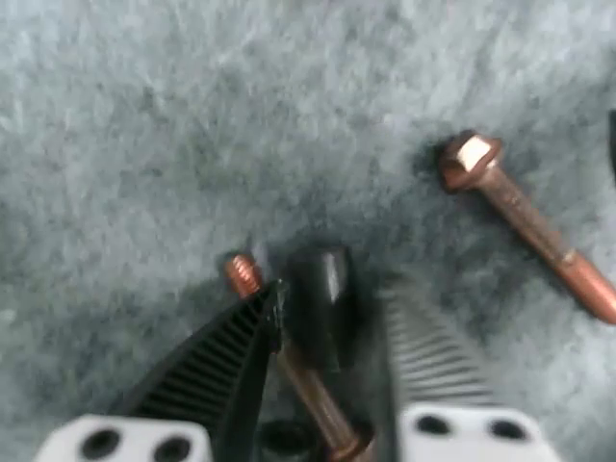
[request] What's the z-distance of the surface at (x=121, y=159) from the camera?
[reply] About 0.13m from the camera.
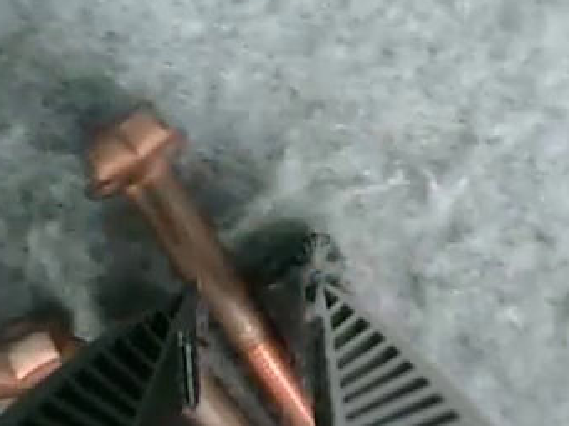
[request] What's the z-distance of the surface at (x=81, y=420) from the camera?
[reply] About 0.10m from the camera.
